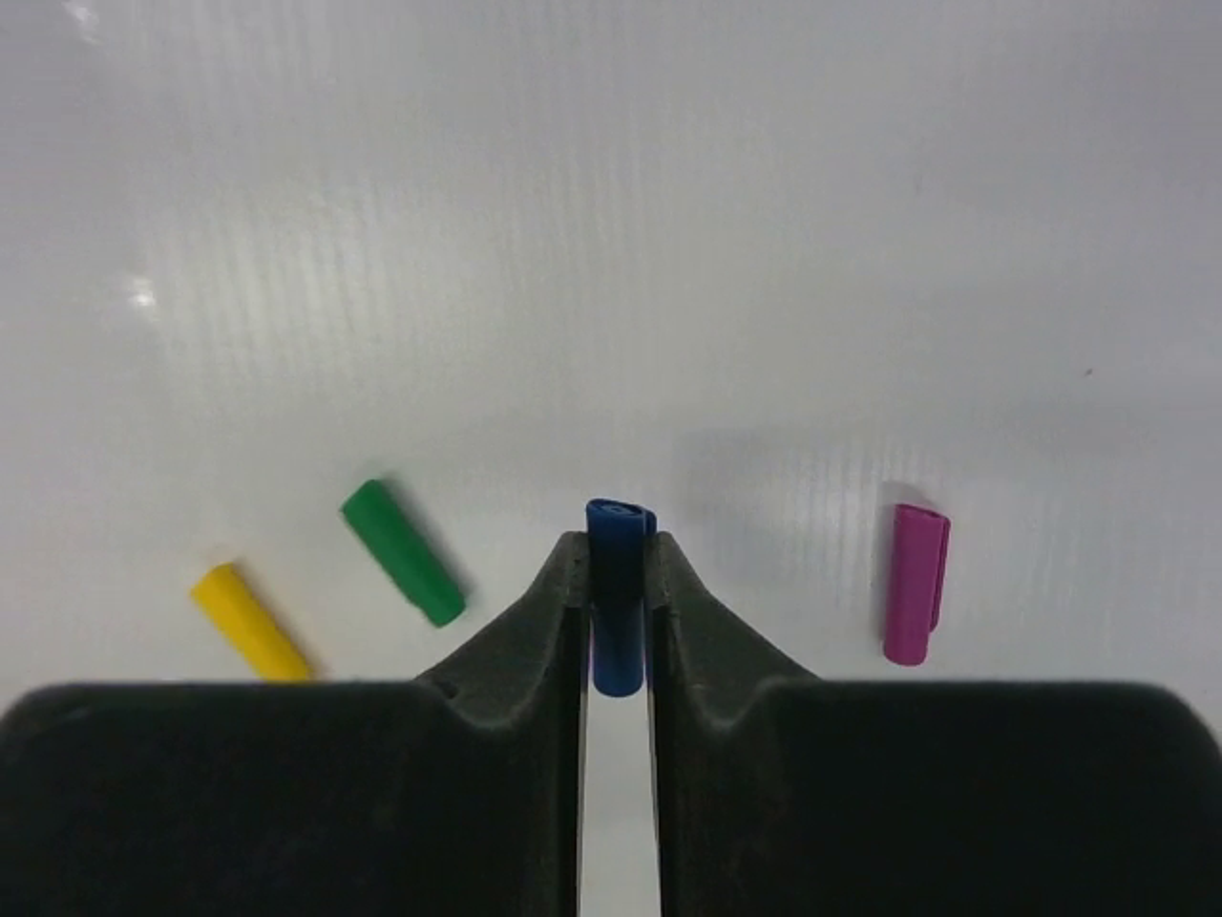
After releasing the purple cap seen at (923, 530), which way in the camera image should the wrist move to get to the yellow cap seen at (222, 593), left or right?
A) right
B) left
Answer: B)
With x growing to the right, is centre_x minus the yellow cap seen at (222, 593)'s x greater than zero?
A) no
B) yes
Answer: B)
